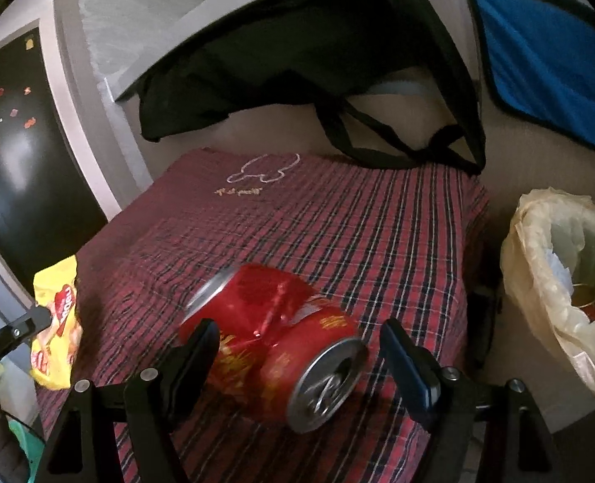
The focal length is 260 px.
**Now determine: pixel <282, 47> or the blurred red can seen at <284, 346>, which is farther from the camera? Answer in a sentence.**
Pixel <282, 47> is farther.

**Which sits closer to the camera, the bed seen at <342, 230> or pixel <323, 163>, in this frame? Answer in a sentence.**
Pretty sure it's the bed seen at <342, 230>.

**Tell me the distance between the camera and pixel <388, 175>. Answer in a sentence.**
Pixel <388, 175> sits about 30.0 centimeters away.

**Which is closest to the camera between pixel <474, 237> and pixel <356, 380>? Answer in a sentence.**
Pixel <356, 380> is in front.

**How far off is pixel <197, 209> from whoever took this picture? Tell me briefly.**
34.8 centimeters.

**How far do you reckon pixel <323, 163> is from the blurred red can seen at <284, 346>? Answer in a sentence.**
My estimate is 32.0 centimeters.

**Tell me how far into the scene pixel <359, 305> sits, measured from the camera. Tell me briefly.**
Close to 16.6 centimeters.

